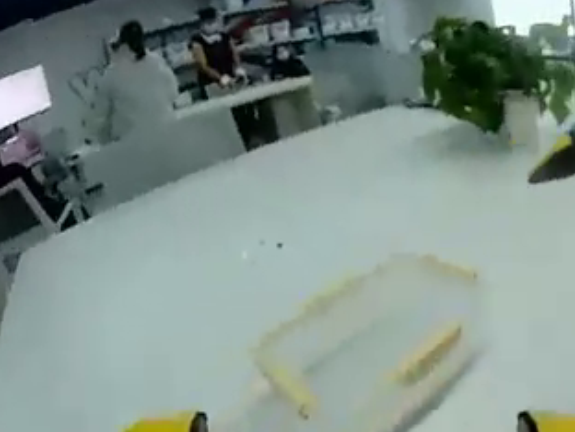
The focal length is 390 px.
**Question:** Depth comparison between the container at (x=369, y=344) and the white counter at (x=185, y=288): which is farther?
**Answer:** The white counter

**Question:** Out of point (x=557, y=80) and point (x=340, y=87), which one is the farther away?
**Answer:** Point (x=340, y=87)

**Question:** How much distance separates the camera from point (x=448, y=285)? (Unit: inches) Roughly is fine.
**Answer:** About 16 inches

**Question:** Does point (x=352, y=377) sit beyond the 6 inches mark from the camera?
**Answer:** Yes

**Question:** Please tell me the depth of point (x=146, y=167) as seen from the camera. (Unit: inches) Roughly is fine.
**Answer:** About 42 inches

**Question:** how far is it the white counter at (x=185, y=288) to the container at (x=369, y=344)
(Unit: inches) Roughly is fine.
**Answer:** About 11 inches

